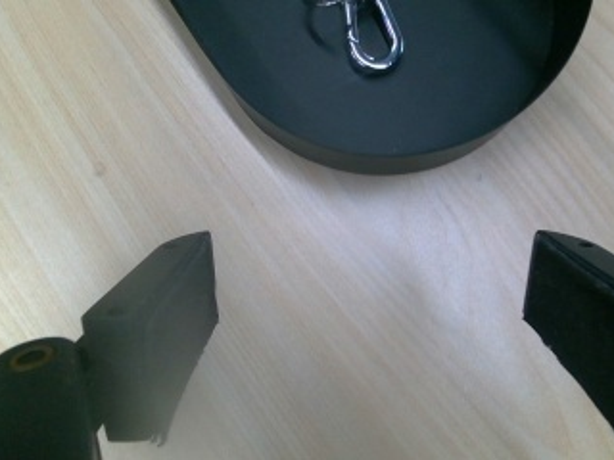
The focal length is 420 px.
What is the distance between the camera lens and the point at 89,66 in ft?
0.626

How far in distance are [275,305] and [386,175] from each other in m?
0.071

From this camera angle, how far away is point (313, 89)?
181 mm

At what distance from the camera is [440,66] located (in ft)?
0.581

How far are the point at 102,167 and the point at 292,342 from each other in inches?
4.35

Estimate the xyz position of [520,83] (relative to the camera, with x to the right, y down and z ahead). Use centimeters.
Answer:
(9.2, -6.3, 17.2)

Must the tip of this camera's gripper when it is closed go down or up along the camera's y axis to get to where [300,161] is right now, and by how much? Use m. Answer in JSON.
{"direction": "up", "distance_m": 0.035}

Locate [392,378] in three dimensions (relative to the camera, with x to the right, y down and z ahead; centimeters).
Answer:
(3.4, 6.0, 16.5)

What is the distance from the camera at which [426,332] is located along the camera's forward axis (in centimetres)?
16.6

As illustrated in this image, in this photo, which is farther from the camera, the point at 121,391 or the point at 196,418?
the point at 196,418

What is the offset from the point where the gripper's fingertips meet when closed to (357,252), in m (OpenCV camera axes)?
(0.005, 0.003, 0.060)

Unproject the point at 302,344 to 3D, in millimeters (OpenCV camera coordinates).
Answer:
(-2, 46, 170)

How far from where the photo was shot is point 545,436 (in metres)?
0.158

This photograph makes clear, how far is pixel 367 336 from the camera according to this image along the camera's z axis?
167 millimetres

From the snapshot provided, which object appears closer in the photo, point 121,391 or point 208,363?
point 121,391

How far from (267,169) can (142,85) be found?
0.068 m

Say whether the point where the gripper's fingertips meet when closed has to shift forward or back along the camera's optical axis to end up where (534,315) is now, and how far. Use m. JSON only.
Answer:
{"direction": "back", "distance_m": 0.021}

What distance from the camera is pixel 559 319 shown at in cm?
8.2

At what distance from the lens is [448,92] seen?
17.5 cm

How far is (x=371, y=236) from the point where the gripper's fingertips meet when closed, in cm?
6.1

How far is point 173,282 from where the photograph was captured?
7.8 cm

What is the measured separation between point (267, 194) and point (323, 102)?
0.047 m

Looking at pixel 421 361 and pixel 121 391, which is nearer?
pixel 121 391

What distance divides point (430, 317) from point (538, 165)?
78mm

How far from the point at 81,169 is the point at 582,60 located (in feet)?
0.734
